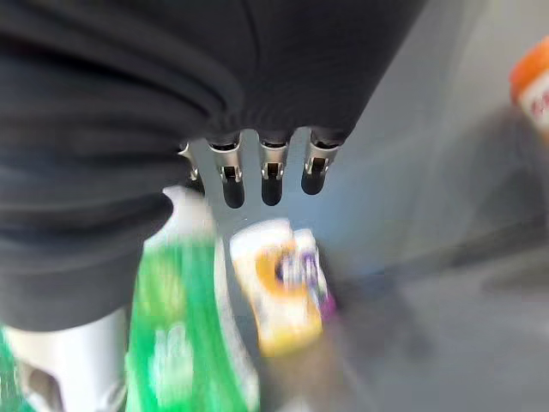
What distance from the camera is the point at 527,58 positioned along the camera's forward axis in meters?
0.194

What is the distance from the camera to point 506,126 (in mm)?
268

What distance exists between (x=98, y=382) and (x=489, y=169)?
1.166 feet

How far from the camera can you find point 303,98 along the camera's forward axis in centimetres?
6.9

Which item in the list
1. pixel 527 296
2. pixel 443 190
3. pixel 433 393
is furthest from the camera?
pixel 443 190

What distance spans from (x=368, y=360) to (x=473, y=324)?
0.056 m

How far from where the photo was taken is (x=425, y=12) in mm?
287

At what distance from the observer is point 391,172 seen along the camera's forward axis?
30.6cm

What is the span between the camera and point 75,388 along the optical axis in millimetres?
81

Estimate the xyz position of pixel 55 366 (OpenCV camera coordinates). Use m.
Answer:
(-0.057, 0.041, 0.075)

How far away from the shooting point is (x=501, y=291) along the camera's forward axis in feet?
0.544

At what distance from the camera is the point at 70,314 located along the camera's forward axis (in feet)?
0.225

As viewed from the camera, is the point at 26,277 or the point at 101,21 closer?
the point at 101,21

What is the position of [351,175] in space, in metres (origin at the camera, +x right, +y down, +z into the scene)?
(0.106, -0.052, 0.319)

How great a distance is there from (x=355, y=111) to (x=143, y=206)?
0.207 feet

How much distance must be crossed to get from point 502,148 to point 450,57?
10.7 centimetres

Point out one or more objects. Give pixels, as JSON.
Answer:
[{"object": "tub", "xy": [537, 86]}]
